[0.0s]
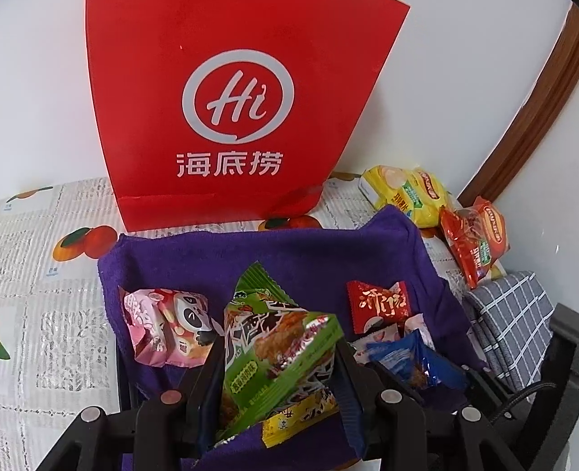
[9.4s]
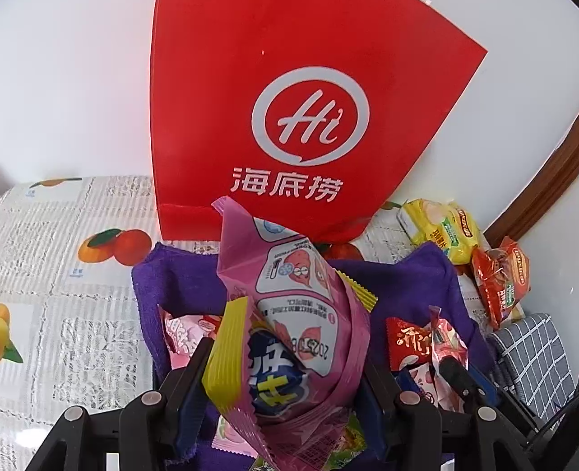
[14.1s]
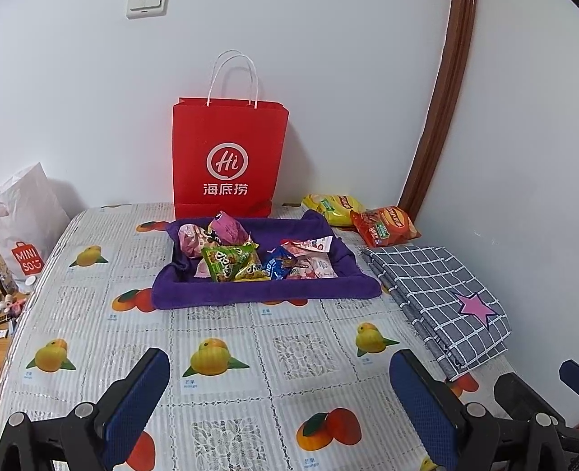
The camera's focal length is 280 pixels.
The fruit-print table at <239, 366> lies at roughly 12.8 inches from the camera.
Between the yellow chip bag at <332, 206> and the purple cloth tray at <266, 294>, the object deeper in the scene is the yellow chip bag.
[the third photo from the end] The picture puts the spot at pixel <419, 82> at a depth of 13.2 inches.
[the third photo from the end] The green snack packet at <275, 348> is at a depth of 3.3 inches.
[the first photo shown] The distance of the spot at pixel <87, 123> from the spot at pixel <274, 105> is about 9.5 inches.
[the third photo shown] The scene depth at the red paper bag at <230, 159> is 21.5 inches.
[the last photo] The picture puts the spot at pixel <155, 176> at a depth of 24.9 inches.
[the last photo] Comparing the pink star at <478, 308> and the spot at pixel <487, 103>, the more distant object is the spot at pixel <487, 103>.
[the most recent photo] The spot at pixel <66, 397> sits 8.5 inches from the camera.
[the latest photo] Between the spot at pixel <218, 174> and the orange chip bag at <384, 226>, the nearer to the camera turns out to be the spot at pixel <218, 174>.
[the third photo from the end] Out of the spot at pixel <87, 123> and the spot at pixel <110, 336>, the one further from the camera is the spot at pixel <87, 123>.
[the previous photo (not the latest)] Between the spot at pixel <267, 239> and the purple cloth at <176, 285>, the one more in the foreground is the spot at pixel <267, 239>.
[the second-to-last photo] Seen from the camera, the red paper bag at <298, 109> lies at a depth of 6.9 inches.
